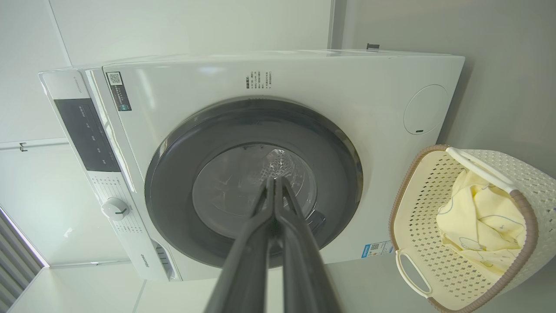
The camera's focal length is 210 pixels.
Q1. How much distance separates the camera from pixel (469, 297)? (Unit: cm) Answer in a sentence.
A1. From where the picture was taken, pixel (469, 297) is about 38.2 centimetres away.

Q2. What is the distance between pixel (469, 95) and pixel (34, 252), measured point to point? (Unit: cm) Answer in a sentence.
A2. From pixel (469, 95) to pixel (34, 252) it is 221.4 centimetres.

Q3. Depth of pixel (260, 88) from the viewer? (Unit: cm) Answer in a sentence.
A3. Pixel (260, 88) has a depth from the camera of 38.9 centimetres.

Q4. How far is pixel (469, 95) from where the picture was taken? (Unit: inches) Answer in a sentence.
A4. In this image, the depth of pixel (469, 95) is roughly 17.5 inches.

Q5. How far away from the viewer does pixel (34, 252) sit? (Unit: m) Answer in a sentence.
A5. The distance from the camera to pixel (34, 252) is 1.270 metres.

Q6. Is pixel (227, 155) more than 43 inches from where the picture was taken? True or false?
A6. false

